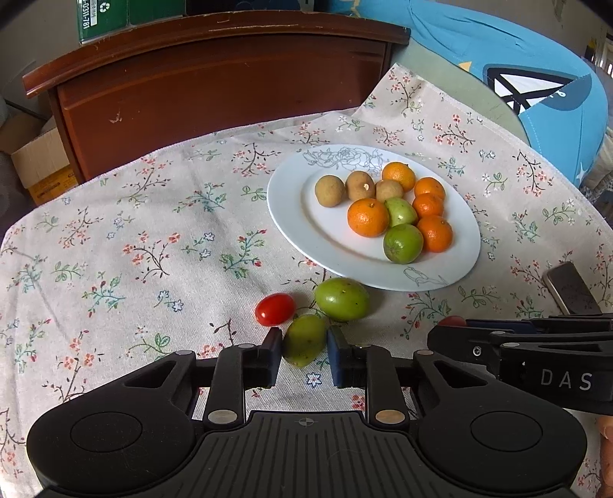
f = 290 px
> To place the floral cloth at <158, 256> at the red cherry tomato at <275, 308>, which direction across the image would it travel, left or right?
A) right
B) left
A) right
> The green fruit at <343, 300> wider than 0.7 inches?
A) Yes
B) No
A) Yes
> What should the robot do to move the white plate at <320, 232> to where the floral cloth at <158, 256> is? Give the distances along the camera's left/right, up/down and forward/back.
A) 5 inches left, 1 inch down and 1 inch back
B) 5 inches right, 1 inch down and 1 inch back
A) 5 inches left, 1 inch down and 1 inch back
